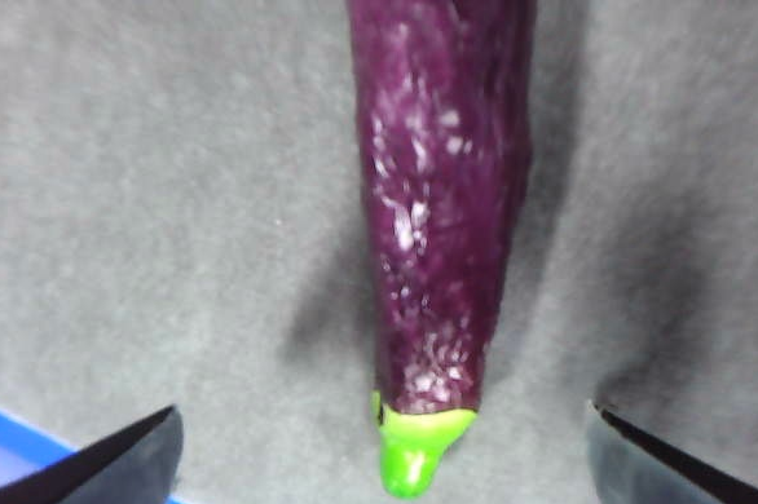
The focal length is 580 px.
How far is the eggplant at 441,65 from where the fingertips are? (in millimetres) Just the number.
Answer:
76
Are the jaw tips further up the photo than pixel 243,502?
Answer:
yes
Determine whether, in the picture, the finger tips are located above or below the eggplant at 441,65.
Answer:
below
